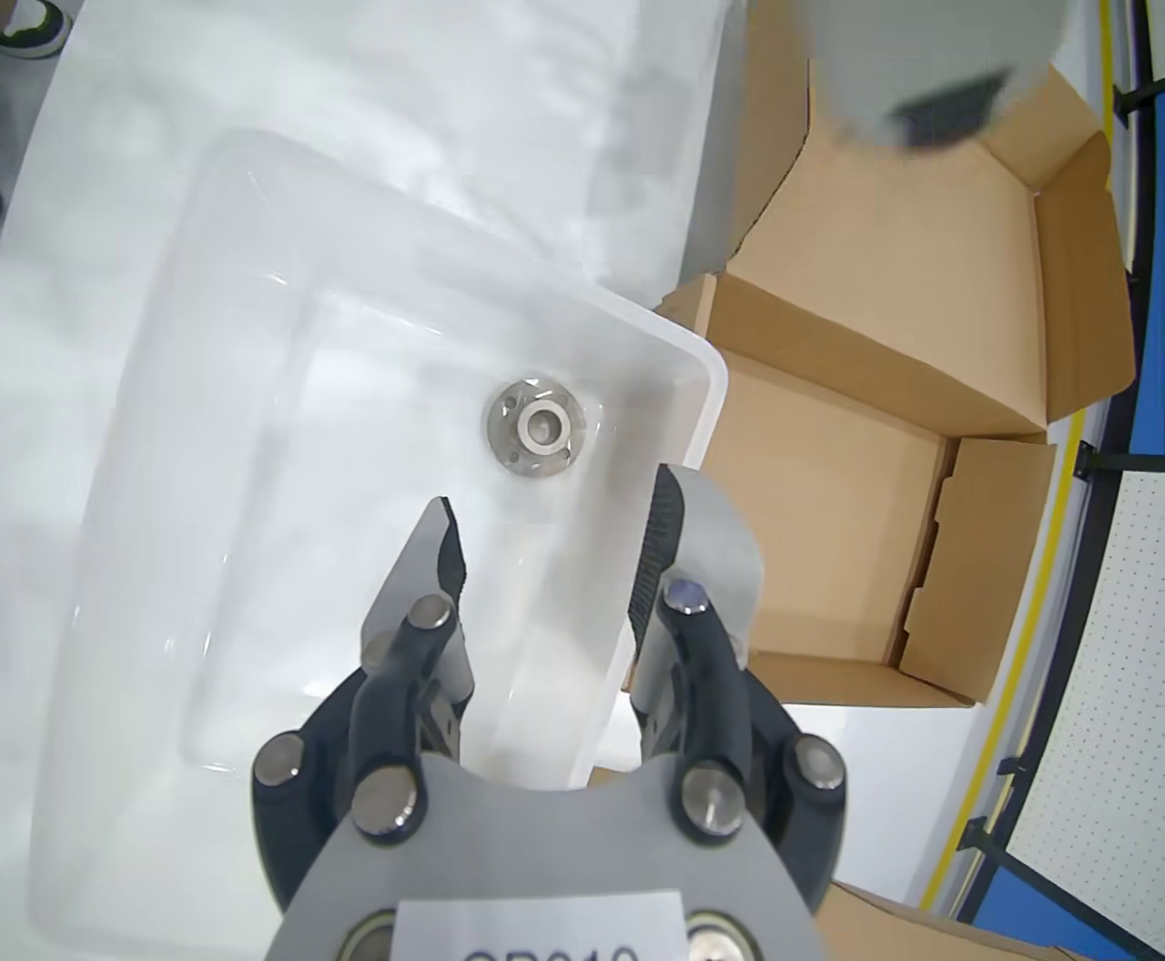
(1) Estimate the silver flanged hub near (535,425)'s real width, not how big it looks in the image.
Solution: roughly 5.8 cm
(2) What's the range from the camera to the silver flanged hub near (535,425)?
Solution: 25.9 cm from the camera.
